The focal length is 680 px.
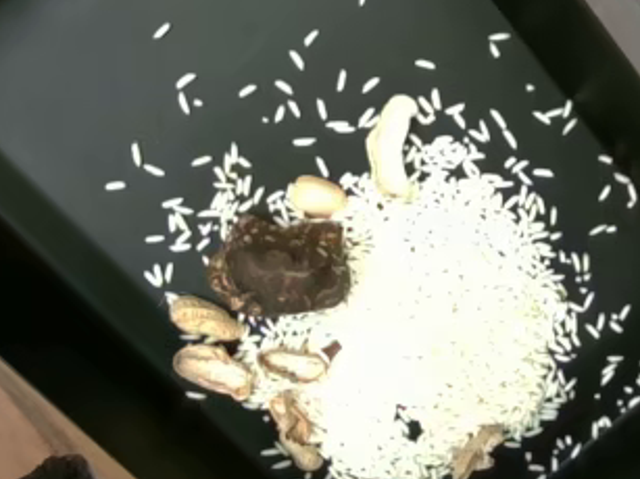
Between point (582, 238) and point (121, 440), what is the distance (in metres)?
0.162

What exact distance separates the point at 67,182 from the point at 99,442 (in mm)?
83

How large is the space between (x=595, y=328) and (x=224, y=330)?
0.423ft

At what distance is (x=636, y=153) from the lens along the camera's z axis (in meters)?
0.207

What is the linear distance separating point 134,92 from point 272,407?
0.372 ft

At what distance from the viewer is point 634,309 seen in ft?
0.746

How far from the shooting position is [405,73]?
21.7 cm

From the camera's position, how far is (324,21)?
0.215 m

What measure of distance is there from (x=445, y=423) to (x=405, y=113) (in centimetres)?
10.9

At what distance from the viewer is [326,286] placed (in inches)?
8.30

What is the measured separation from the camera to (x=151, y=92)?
0.224 m

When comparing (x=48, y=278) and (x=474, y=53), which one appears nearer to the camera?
(x=474, y=53)

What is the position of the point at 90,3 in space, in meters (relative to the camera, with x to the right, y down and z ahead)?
(-0.068, -0.072, 0.220)

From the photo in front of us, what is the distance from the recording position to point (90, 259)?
9.32 inches

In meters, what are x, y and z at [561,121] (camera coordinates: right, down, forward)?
(0.080, -0.039, 0.216)

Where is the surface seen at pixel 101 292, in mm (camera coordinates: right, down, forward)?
(-71, 18, 239)

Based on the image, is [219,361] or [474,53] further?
[219,361]

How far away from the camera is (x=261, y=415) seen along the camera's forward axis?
244 millimetres

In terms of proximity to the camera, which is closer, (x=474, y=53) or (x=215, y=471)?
(x=474, y=53)

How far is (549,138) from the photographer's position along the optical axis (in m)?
0.218

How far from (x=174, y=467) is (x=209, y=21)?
0.140m
